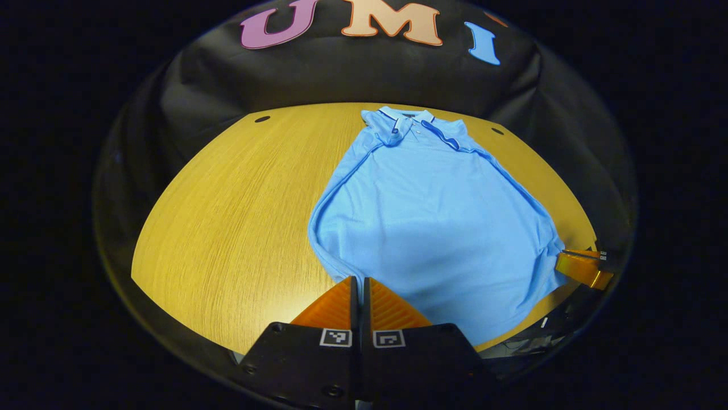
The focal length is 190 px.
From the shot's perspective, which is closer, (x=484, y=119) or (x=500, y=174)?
(x=500, y=174)

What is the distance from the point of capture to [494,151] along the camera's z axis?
0.370 meters

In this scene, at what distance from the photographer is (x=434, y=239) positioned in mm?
193

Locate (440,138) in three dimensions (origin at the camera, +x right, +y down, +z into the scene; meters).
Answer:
(0.172, -0.178, 0.358)

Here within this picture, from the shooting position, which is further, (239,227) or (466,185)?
(466,185)

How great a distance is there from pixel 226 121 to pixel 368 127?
0.627 m

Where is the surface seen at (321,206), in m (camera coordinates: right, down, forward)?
(-0.052, -0.001, 0.215)

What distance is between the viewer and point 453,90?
486 millimetres

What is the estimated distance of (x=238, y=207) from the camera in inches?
8.65

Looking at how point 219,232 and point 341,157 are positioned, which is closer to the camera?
point 219,232

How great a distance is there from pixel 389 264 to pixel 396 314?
0.085 m

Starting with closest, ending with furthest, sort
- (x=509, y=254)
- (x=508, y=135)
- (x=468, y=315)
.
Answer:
(x=468, y=315) < (x=509, y=254) < (x=508, y=135)

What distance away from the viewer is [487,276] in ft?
0.514

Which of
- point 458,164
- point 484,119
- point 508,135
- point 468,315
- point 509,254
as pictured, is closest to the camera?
point 468,315

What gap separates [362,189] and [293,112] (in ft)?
1.550

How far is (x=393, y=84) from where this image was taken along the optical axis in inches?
19.45

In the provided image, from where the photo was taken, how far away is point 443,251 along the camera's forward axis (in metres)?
0.182

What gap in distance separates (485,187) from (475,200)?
0.175ft

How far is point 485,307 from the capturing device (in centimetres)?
13.2

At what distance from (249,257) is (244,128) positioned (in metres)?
0.489

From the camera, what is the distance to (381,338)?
0.205 feet

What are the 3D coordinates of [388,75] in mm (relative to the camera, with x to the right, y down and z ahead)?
(82, -513, 462)

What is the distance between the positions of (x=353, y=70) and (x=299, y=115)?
0.851 feet
